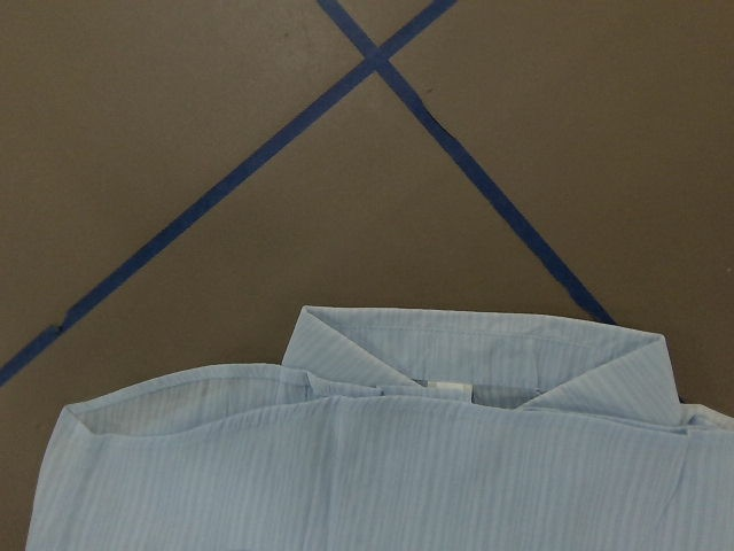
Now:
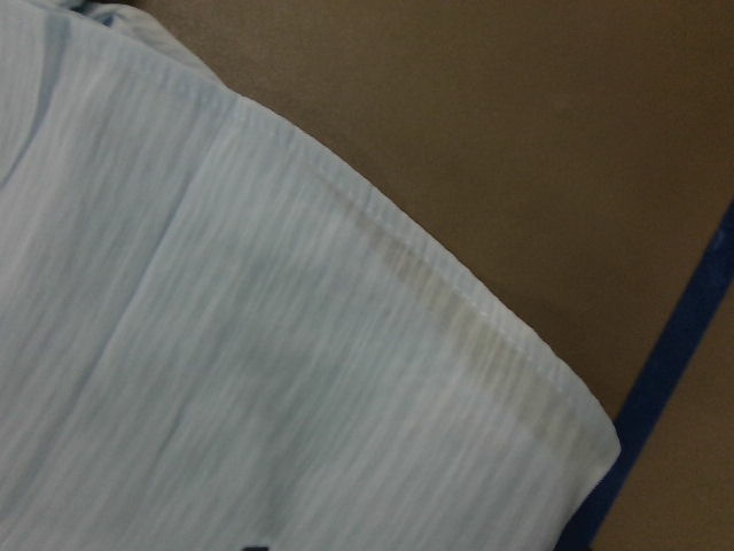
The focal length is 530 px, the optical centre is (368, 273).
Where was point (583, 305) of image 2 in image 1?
out of view
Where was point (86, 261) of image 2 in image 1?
out of view
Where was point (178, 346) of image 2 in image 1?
out of view
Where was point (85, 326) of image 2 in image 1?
out of view
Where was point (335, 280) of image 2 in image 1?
out of view
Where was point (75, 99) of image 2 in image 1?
out of view
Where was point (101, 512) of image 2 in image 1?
out of view
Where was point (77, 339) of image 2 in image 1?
out of view
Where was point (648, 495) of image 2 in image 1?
out of view
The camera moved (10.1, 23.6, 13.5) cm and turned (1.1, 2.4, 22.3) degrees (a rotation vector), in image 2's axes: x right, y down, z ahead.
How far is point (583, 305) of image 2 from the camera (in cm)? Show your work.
Same point in image 1: out of view, so can't triangulate
Depth by eye ≈ 15.4 cm
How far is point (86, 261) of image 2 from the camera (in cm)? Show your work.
Same point in image 1: out of view, so can't triangulate
Depth by eye ≈ 17.1 cm
